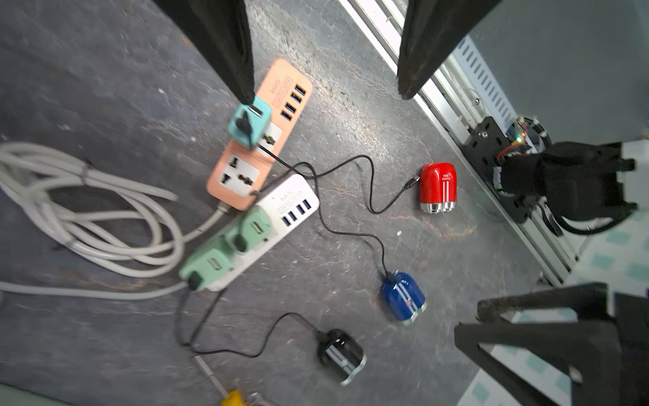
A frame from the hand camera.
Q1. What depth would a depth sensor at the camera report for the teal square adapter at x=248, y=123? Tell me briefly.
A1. Estimated at 0.205 m.

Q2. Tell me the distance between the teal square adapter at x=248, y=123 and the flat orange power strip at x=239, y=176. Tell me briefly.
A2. Estimated: 0.066 m.

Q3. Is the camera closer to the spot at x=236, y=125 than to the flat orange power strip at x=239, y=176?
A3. Yes.

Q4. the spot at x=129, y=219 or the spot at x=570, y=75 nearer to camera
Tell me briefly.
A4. Pretty sure it's the spot at x=129, y=219.

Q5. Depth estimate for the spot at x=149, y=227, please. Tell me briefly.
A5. The camera is 0.260 m from the spot at x=149, y=227.

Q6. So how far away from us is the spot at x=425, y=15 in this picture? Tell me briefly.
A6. Its depth is about 0.065 m.

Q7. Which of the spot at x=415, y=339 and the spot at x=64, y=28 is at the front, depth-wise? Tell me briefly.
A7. Closer: the spot at x=64, y=28

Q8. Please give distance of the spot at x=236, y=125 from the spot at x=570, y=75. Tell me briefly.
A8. I'd say 0.597 m.

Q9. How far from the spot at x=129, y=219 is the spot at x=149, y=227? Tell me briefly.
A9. Just about 0.020 m.

